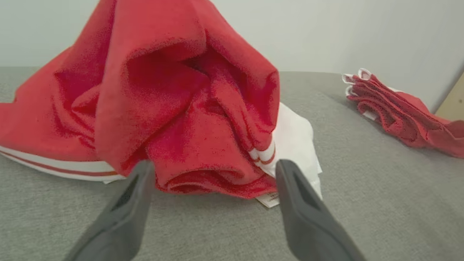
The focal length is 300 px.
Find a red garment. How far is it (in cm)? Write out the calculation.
Location: (419, 128)
Edge pixels: (406, 144), (425, 106)
Apparent size = √((425 − 406)² + (144 − 106)²) = 42 px
Actual size ≈ 4.8 cm
Distance = focal length × actual size / apparent size = 300 × 4.8 / 42 = 34.3 cm
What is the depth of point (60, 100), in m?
0.177
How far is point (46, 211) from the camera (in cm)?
17.3
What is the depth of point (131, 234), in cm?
8.5
